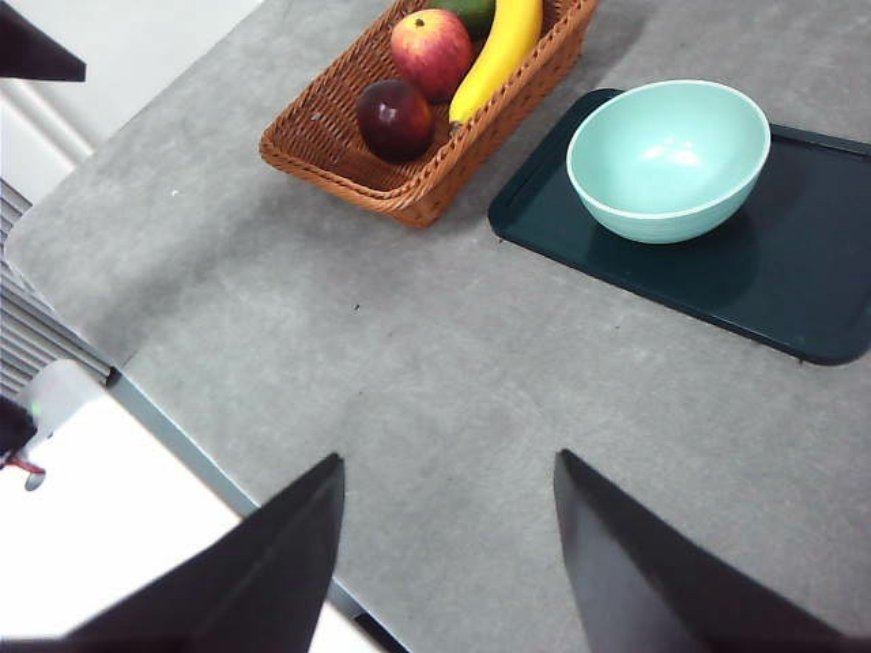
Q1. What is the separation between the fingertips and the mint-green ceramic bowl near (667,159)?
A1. about 38.4 centimetres

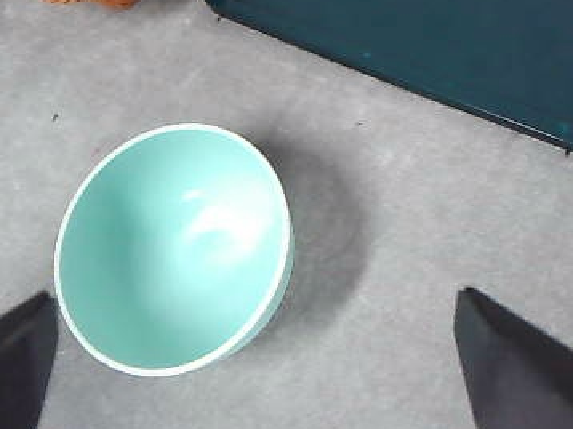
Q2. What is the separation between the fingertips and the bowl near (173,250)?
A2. about 27.3 centimetres

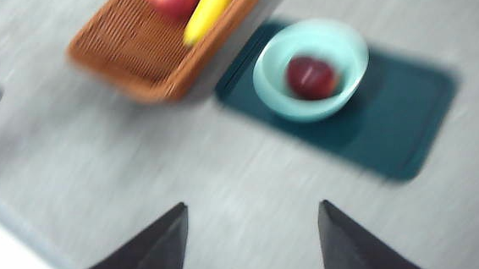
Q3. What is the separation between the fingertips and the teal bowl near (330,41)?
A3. about 36.9 centimetres

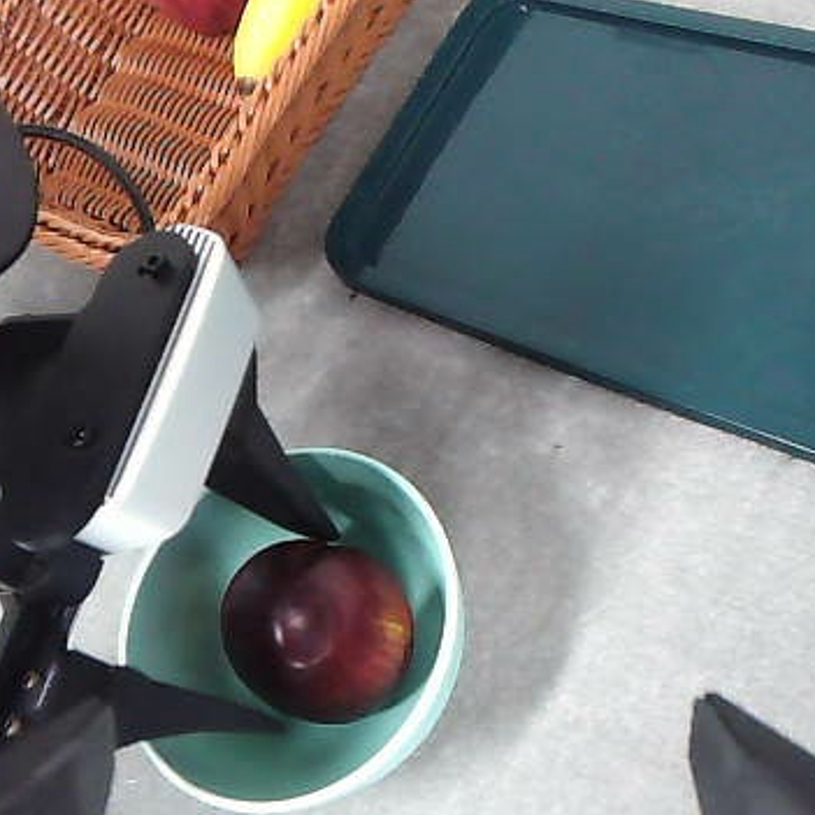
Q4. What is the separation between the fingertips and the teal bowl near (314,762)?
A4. about 21.9 centimetres

